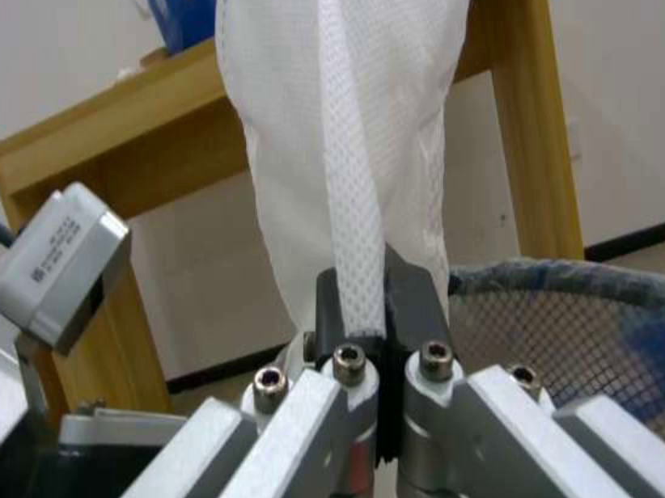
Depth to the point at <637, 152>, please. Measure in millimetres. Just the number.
1252

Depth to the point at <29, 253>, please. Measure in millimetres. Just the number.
141

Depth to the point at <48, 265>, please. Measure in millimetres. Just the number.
143

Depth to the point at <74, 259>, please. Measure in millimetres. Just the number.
148

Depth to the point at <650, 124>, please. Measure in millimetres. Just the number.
1235

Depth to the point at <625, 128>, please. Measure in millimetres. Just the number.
1244

